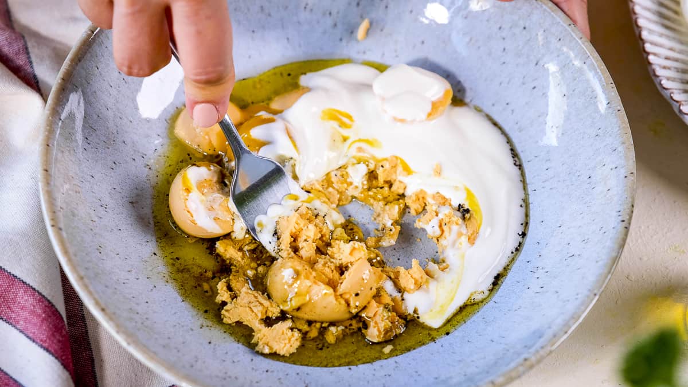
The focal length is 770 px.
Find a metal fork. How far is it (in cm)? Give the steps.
Pixel: (251, 177)
Opposite edges: (172, 45), (257, 237)
Apparent span = √((257 − 172)² + (237 − 45)²) = 210 px
Actual span ≈ 8.9 cm
Depth = focal length × actual span ÷ apparent span = 770 × 8.9 ÷ 210 = 32.6 cm
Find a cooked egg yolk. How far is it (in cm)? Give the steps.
Pixel: (319, 294)
Opposite edges: (268, 288), (375, 291)
Apparent span = √((375 − 268)² + (291 − 288)²) = 107 px
Actual span ≈ 4.2 cm
Depth = focal length × actual span ÷ apparent span = 770 × 4.2 ÷ 107 = 30.2 cm
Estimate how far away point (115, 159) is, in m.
0.32
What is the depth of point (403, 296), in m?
0.31
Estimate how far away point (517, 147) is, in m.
0.35
